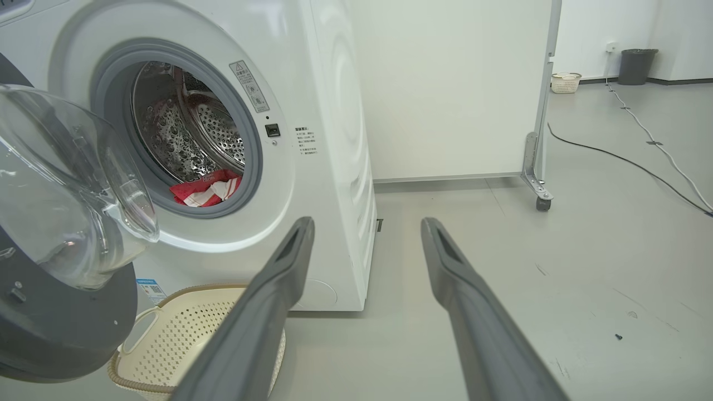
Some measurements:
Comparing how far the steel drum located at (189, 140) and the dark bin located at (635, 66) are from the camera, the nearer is the steel drum.
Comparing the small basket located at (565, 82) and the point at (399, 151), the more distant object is the small basket located at (565, 82).
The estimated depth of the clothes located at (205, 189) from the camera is 64.0cm.
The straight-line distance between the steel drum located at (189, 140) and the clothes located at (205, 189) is 21.8cm.
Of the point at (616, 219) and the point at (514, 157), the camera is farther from the point at (514, 157).
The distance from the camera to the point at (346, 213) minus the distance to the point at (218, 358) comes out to 48.3cm.
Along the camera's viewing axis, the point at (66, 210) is 31.3cm out.
